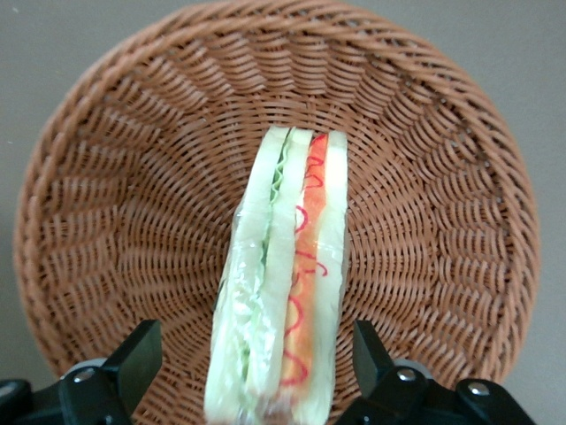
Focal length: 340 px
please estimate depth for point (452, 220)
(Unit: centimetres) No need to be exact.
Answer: 22 cm
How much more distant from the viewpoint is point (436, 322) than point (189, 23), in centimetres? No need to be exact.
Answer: 6 cm
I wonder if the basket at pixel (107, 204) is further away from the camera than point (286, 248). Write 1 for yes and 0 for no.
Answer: 1
